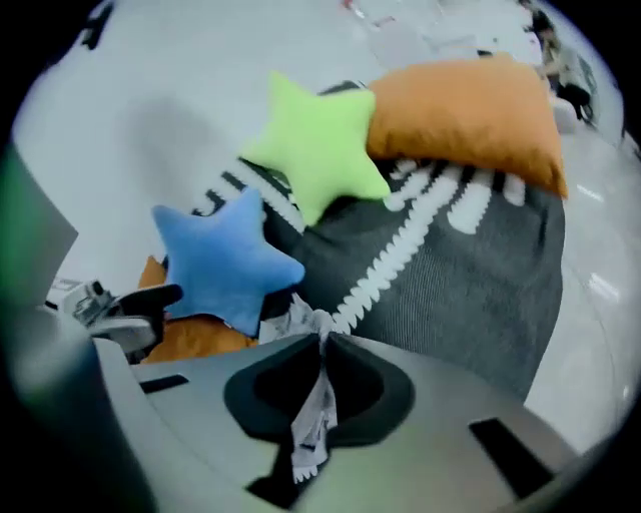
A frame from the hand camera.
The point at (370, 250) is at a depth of 10 inches.
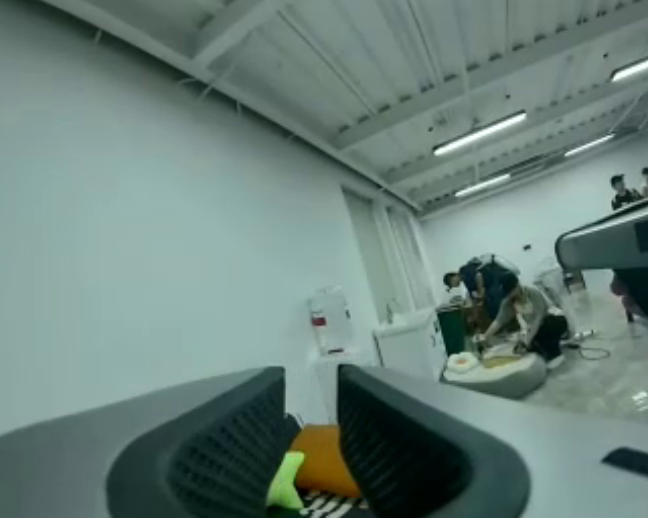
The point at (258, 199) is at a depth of 81 inches.
